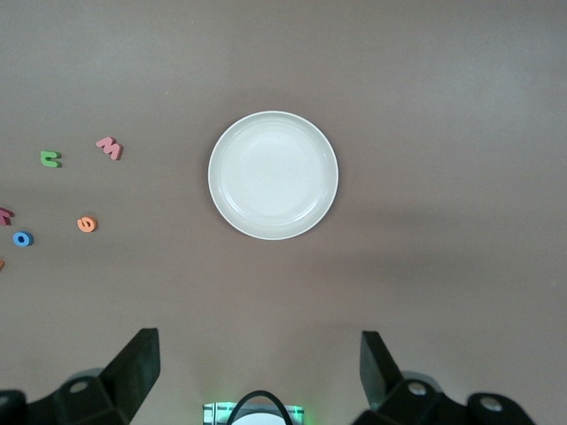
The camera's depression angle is 75°.
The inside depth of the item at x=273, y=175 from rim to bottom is 0.017 m.
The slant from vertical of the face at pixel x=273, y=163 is 89°.
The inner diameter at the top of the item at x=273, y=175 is 0.186 m.
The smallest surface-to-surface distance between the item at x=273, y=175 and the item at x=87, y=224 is 0.201 m.
